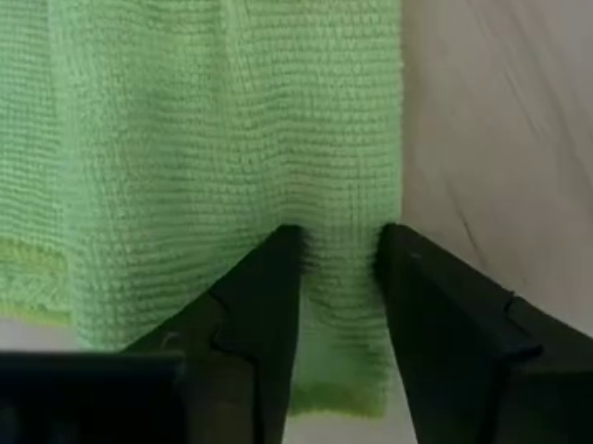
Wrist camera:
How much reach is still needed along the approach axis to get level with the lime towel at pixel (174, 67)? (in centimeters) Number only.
1.2
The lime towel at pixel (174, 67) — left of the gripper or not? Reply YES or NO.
YES.
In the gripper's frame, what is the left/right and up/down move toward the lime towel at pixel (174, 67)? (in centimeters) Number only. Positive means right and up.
[-3.5, 3.5]
